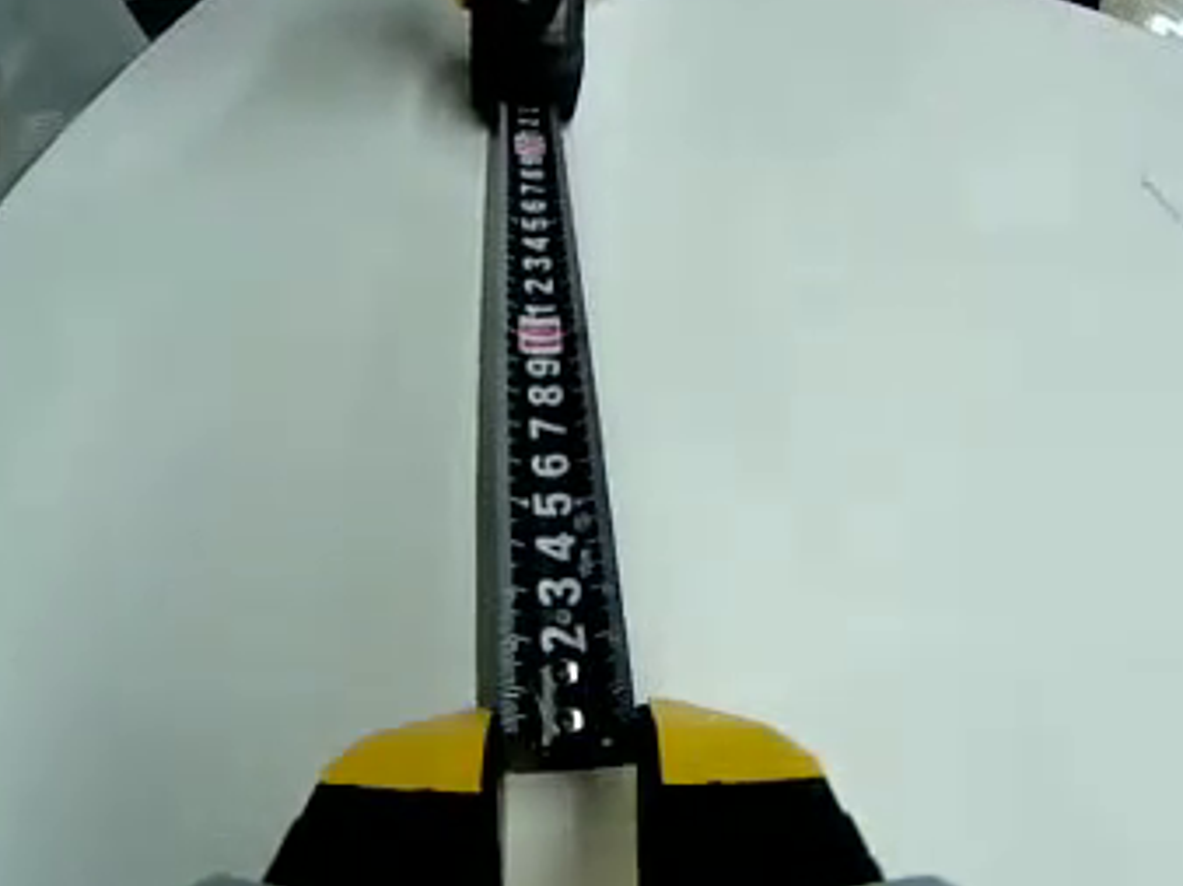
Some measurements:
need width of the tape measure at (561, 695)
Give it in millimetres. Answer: Looks like 25 millimetres.
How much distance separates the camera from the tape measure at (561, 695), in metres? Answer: That's 0.119 metres.
